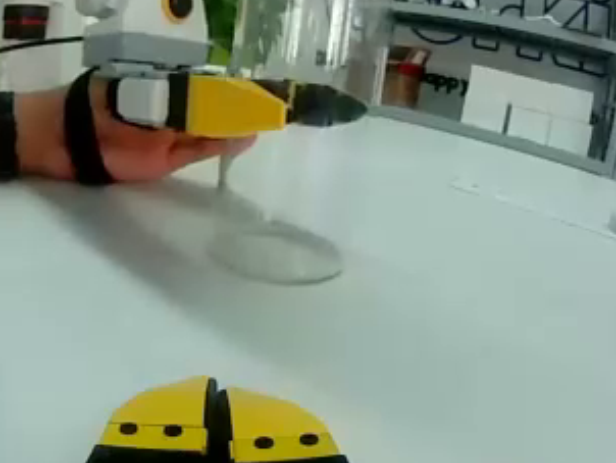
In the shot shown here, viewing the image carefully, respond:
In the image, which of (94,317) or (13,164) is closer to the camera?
(94,317)

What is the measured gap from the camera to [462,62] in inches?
93.55

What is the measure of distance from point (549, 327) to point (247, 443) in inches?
7.09

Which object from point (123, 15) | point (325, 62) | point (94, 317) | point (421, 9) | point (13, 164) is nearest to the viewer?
point (94, 317)

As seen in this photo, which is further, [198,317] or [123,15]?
[123,15]

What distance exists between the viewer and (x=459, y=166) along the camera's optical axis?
609 millimetres

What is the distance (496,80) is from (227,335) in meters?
2.085

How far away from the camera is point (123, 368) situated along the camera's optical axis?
0.410ft

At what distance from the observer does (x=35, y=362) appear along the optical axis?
0.370ft

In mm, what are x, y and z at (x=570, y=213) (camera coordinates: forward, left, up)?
(452, -317, 11)

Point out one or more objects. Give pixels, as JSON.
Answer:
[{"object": "clear can", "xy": [296, 113]}]

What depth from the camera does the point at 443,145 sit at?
0.804m

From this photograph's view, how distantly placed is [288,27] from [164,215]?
0.461ft

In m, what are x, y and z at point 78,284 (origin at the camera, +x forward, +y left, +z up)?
(0.161, 0.094, -0.025)

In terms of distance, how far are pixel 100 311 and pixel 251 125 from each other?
0.094m

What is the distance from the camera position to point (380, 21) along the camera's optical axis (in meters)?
0.173

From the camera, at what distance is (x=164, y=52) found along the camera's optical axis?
0.765ft

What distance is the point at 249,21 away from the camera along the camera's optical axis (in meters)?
0.172
